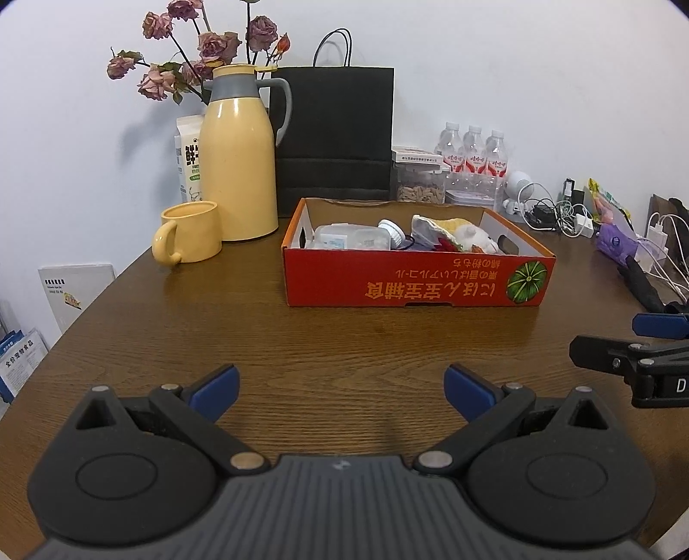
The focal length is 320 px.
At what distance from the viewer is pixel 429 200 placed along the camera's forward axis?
65.1 cm

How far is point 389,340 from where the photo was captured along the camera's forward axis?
0.311m

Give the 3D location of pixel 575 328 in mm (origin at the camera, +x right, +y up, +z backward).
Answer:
(291, -52, -324)

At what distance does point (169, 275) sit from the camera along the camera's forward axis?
1.406 feet

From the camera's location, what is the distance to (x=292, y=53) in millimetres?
602

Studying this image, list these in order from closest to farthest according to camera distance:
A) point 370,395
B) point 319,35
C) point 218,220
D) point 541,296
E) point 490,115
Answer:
point 370,395, point 541,296, point 218,220, point 319,35, point 490,115

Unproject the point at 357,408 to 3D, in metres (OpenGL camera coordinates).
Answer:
(0.011, -0.093, -0.236)

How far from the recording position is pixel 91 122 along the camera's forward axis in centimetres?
61.9

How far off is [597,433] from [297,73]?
0.704 m

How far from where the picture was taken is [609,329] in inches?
12.58

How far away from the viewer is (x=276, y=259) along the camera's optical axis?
0.477 meters

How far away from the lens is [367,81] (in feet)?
1.808

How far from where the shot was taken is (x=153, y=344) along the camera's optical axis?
11.41 inches

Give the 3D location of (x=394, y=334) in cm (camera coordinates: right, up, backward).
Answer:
(5.2, -4.7, -31.9)

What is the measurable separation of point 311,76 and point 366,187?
0.267m

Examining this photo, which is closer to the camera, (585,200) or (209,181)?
(209,181)

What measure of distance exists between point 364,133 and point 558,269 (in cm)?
46.0

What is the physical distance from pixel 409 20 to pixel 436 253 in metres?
0.653

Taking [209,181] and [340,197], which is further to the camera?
[340,197]

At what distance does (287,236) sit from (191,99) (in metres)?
0.589

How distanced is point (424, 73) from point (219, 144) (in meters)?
0.516

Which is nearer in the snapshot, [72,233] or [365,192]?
[365,192]

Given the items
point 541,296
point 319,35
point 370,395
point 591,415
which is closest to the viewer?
point 591,415
